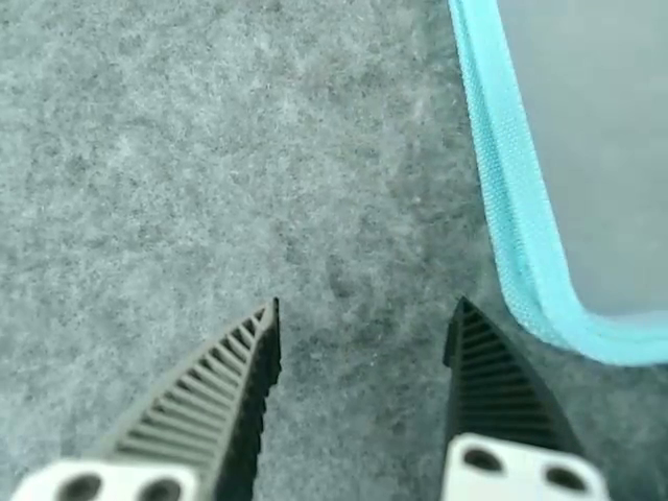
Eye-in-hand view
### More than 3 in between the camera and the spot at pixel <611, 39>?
Yes.

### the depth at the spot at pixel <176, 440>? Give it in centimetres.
8.3 cm.

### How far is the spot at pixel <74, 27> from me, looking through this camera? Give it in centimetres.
18.1 cm.

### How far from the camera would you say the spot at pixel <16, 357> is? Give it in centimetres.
14.9 cm.

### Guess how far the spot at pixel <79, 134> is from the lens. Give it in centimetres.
16.8 cm.

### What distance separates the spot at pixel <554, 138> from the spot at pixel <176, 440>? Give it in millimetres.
144 mm.

